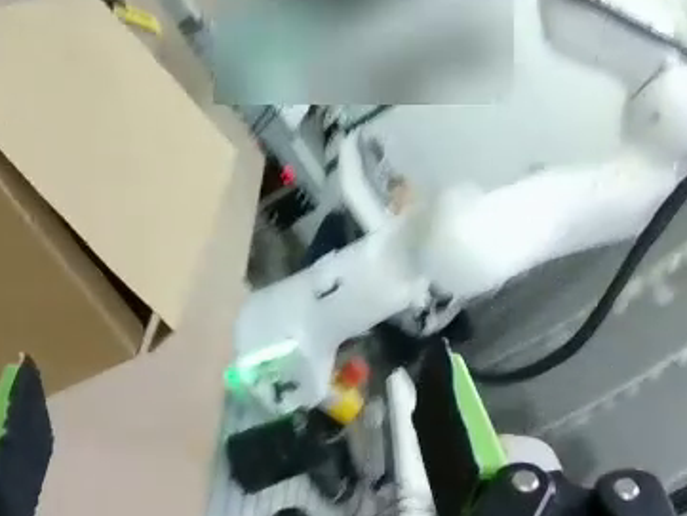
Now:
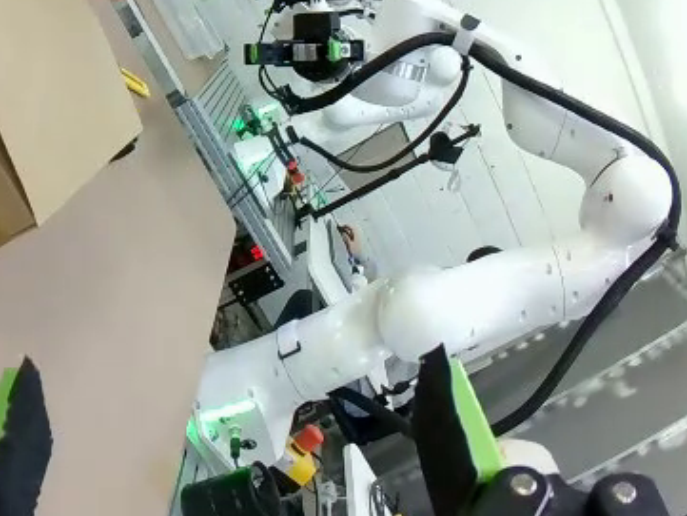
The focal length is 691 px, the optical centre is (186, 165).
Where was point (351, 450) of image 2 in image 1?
[394, 382]
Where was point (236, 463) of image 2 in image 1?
[279, 409]
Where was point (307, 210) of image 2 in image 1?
[336, 128]
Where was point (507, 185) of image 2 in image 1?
[536, 89]
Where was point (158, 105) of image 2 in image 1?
[170, 41]
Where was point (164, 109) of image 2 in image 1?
[177, 45]
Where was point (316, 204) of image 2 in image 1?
[345, 121]
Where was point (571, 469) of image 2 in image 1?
[615, 376]
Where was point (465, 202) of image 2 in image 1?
[494, 108]
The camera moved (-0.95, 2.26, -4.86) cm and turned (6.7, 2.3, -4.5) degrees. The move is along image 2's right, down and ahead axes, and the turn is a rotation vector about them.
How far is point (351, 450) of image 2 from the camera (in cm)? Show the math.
Match in image 1: (394, 382)
Lens distortion: too large to triangulate
Depth by eye ≈ 119.4 cm
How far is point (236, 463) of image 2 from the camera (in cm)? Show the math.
Match in image 1: (279, 409)
Lens distortion: too large to triangulate
Depth by eye ≈ 88.8 cm
